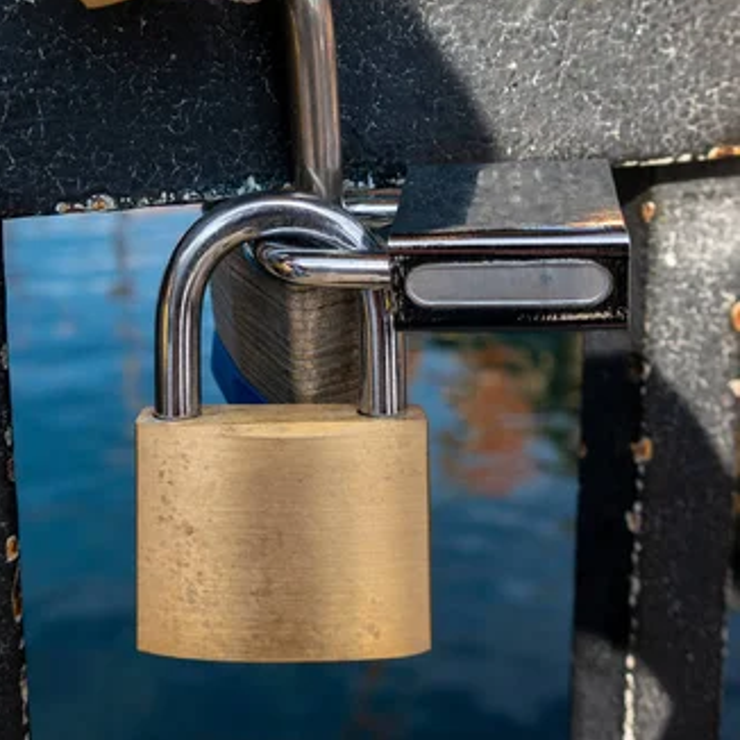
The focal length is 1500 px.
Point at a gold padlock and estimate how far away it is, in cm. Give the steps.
Location: (278, 486)
Edge pixels: (241, 200), (300, 659)
Size in the image = sqrt((300 - 241)^2 + (659 - 200)^2) = 463 px
Actual size ≈ 6.7 cm
Distance = focal length * actual size / size in the image = 1500 * 6.7 / 463 = 21.7 cm
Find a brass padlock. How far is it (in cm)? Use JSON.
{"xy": [244, 289], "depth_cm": 24.5}
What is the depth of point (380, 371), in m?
0.227
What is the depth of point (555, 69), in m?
0.257
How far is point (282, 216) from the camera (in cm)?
22.2
